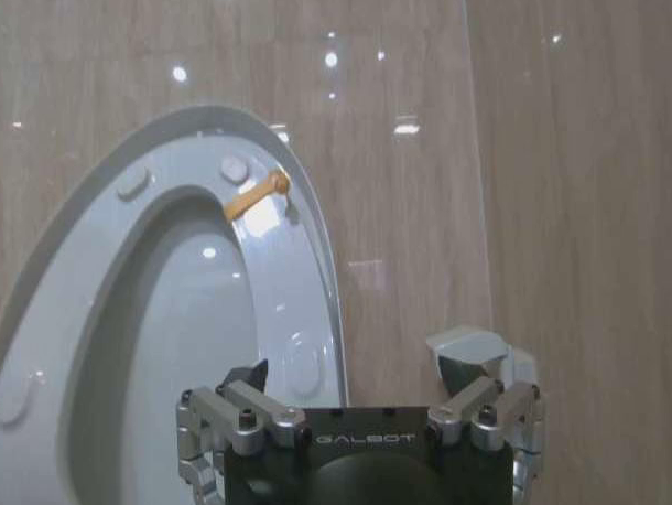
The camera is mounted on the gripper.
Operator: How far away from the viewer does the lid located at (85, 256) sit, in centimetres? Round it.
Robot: 43
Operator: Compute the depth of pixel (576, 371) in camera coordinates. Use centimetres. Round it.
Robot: 44
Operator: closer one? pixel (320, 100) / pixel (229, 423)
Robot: pixel (229, 423)
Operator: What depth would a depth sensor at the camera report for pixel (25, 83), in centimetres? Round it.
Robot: 76
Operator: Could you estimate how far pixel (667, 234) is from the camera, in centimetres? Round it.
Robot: 31
